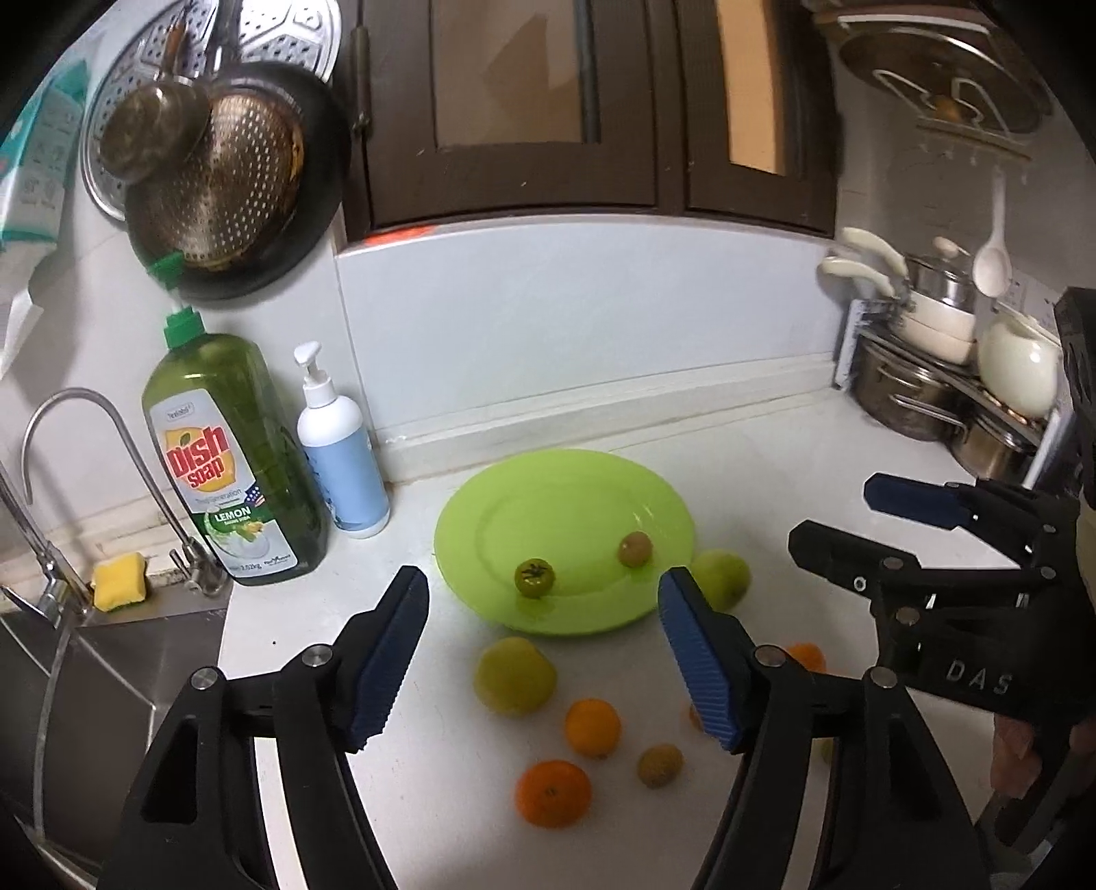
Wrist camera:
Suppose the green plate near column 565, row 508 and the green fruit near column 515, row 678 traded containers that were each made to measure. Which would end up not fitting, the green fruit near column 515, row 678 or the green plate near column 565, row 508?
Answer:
the green plate
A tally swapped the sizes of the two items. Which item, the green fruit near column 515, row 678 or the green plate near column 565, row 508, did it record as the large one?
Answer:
the green fruit
